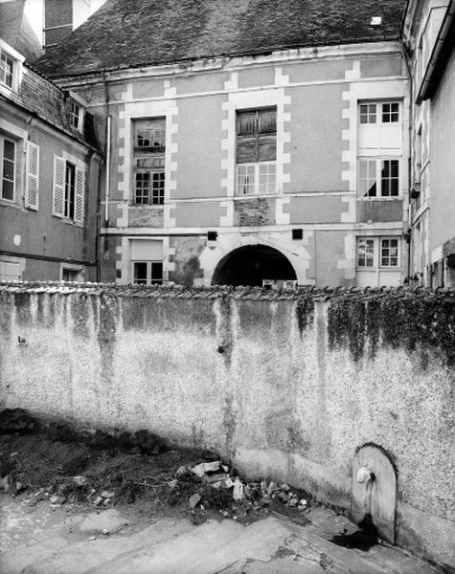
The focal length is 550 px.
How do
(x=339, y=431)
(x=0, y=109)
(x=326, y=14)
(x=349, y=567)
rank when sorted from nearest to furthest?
(x=349, y=567) → (x=339, y=431) → (x=0, y=109) → (x=326, y=14)

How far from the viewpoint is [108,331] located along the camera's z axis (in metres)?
6.66

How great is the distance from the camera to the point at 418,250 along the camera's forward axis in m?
11.6

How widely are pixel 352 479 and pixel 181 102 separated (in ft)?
39.5

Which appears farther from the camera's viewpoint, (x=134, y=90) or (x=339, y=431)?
(x=134, y=90)

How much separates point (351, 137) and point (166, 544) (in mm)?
11101

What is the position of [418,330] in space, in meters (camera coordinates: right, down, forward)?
(1.52, 0.35, 4.37)

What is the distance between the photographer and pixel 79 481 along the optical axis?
5.64 metres

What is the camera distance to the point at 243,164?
1445 cm

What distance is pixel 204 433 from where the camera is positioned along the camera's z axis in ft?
19.9

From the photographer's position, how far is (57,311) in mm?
7047

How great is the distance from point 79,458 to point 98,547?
1494mm

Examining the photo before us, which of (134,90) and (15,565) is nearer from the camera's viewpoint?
(15,565)

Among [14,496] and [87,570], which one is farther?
[14,496]

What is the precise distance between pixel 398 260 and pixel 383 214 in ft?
3.84

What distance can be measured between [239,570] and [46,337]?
4074 mm

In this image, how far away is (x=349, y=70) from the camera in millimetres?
13445

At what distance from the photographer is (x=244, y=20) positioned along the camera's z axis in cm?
1579

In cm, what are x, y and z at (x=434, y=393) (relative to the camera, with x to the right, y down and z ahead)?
(161, 83, 426)

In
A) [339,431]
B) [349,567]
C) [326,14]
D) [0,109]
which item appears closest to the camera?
[349,567]

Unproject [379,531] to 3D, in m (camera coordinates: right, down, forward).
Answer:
(1.29, 2.08, 4.66)

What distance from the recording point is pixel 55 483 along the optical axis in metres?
5.72

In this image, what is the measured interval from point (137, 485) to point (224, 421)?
1.12m
